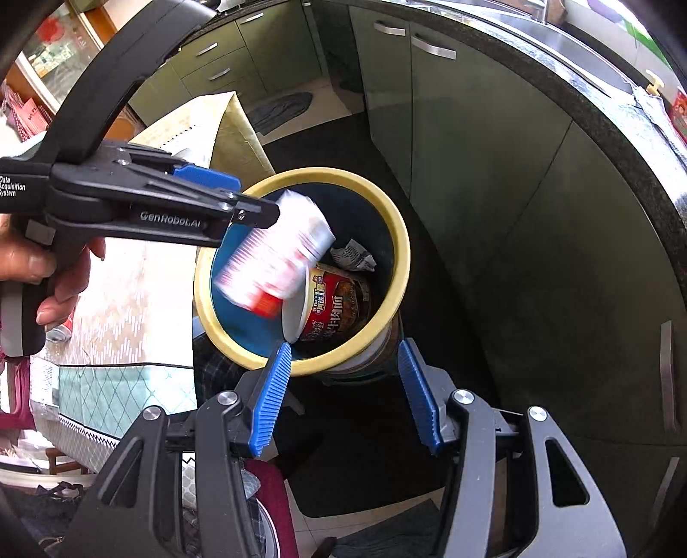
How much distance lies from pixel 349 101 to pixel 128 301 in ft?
4.387

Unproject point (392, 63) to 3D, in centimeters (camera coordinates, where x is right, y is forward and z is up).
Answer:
(13.1, 49.3, 56.0)

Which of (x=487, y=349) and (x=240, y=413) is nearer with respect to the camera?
(x=240, y=413)

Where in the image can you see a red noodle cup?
[335,309]

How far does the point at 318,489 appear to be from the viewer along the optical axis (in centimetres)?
67.8

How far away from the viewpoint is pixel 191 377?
0.214 metres

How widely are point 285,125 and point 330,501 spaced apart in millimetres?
1815

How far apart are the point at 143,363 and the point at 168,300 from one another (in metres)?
0.068

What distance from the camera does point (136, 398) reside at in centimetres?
17.8

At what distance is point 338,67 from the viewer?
97.0cm

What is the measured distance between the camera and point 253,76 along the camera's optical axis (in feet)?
4.133

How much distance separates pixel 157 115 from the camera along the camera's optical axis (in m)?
1.203

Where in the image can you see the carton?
(275,258)

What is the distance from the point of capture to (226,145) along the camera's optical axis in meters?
0.445

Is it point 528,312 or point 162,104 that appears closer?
point 528,312

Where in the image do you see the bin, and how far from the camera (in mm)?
(402,258), 229 mm

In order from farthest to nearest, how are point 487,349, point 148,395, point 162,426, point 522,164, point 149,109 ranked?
point 149,109 → point 487,349 → point 522,164 → point 148,395 → point 162,426

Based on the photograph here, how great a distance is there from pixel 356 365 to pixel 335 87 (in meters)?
1.469

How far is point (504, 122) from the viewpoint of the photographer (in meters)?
0.277

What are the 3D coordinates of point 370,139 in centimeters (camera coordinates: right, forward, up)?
(13.7, 112.2, 67.9)
